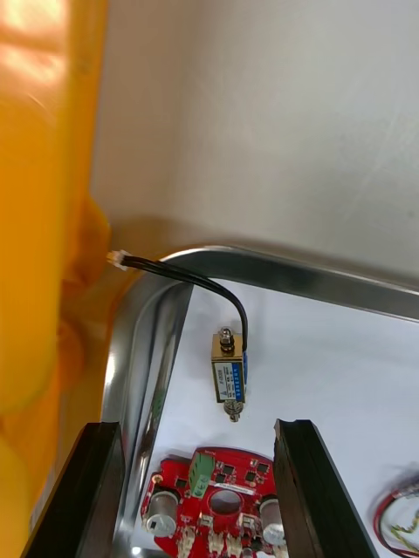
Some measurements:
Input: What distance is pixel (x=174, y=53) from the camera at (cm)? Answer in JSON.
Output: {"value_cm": 11.5}
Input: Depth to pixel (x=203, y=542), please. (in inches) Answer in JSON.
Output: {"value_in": 8.0}
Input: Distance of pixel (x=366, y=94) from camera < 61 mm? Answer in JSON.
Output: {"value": false}
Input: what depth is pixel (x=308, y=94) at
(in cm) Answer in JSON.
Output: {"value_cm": 11.8}
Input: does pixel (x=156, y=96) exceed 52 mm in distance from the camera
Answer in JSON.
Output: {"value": true}
